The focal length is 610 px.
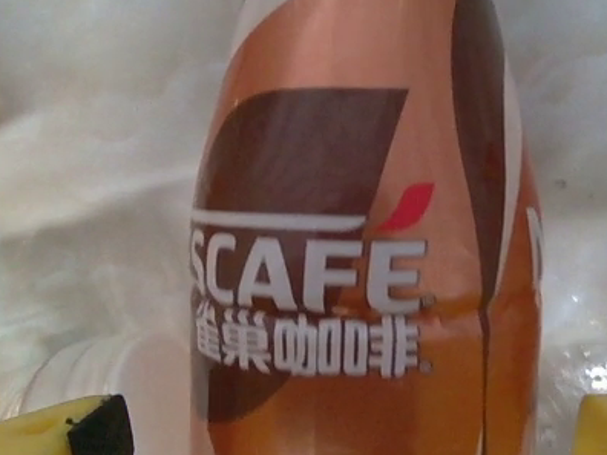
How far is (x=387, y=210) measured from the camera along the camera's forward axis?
7.5 cm

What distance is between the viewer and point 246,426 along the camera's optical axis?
8.2 cm

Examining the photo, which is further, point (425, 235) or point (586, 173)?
point (586, 173)

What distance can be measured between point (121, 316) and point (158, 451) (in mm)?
44

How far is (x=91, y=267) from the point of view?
14.8 centimetres

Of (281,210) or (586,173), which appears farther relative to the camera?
(586,173)

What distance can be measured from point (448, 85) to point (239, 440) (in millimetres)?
55

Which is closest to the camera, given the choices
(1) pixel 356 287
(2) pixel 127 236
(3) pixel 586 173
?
(1) pixel 356 287

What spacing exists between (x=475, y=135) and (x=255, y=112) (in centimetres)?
3.0

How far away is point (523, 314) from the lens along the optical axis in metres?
0.084

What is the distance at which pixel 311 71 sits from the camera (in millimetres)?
79

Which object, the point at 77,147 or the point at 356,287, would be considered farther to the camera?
the point at 77,147

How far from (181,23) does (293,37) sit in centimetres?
5.7

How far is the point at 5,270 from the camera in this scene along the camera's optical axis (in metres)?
0.152

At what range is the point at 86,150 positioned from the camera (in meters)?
0.140

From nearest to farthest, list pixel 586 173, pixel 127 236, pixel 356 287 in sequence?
pixel 356 287, pixel 586 173, pixel 127 236

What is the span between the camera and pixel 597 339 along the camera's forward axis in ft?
0.425

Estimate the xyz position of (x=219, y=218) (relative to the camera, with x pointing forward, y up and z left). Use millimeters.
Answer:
(83, 1, 11)

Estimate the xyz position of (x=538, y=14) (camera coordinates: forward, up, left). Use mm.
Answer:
(115, 42, -47)

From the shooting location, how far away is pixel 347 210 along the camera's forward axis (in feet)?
0.249

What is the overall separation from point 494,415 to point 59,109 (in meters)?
0.112

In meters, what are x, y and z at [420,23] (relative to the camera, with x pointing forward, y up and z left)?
(0.079, 0.027, -0.016)

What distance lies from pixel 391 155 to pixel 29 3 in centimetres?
9.9
